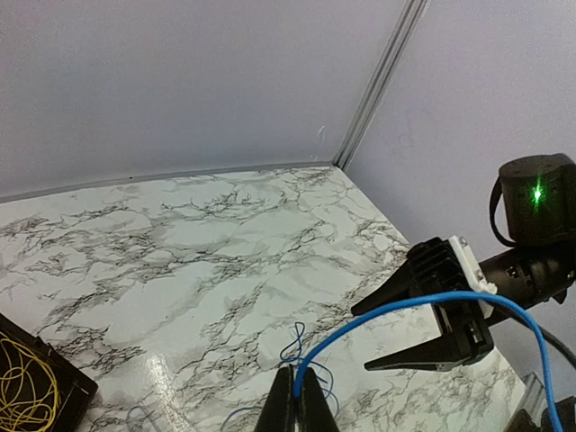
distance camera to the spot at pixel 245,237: 499mm
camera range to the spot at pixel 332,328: 420mm
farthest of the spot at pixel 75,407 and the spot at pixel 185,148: the spot at pixel 185,148
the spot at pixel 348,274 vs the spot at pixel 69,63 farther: the spot at pixel 348,274
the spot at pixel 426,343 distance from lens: 202mm
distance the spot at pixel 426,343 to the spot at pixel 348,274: 309mm
